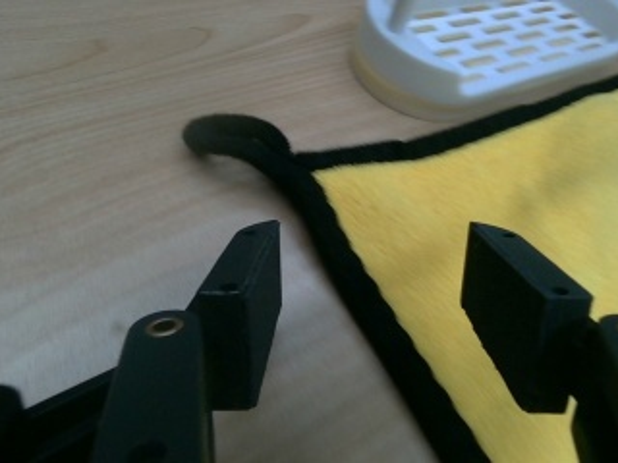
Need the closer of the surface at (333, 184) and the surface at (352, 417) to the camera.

the surface at (352, 417)

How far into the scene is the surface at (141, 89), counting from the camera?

15.7 cm

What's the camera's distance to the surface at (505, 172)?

16.2 cm

